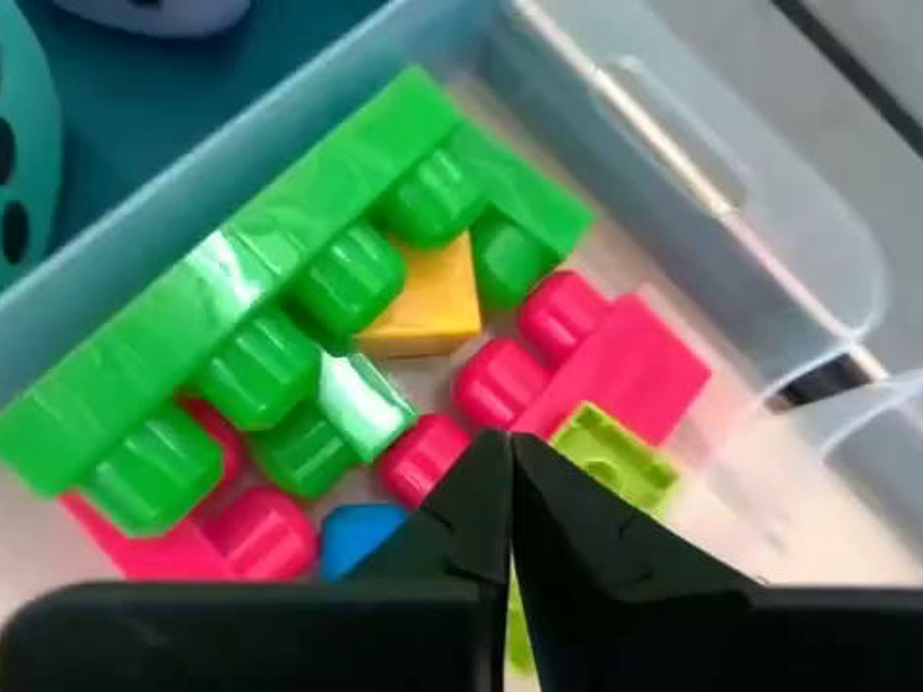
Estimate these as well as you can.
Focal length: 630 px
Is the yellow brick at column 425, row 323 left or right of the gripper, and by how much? Left: 0.7 in
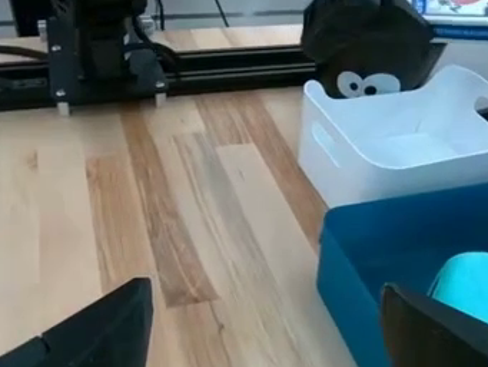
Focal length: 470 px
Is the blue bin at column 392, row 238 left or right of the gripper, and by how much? Right: 4.9 in
